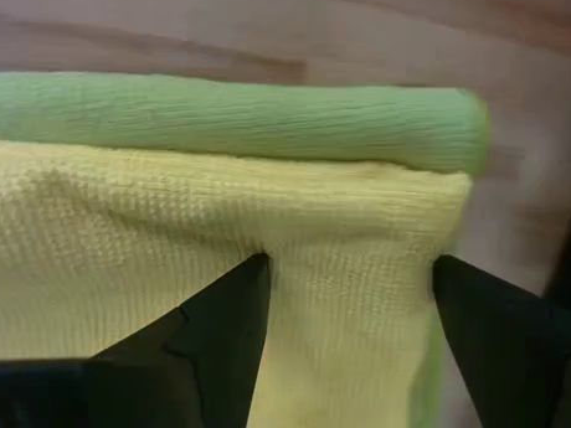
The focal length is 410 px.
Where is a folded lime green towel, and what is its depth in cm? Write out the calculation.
Location: (178, 118)
Opposite edges: (206, 151), (209, 81)
Size in pixels = √((209 − 206)² + (151 − 81)²) = 70 px
Real size ≈ 1.8 cm
Distance = focal length × real size ÷ size in pixels = 410 × 1.8 ÷ 70 = 10.5 cm
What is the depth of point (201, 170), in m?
0.101
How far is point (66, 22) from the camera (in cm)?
10.0
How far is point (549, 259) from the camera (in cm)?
13.8
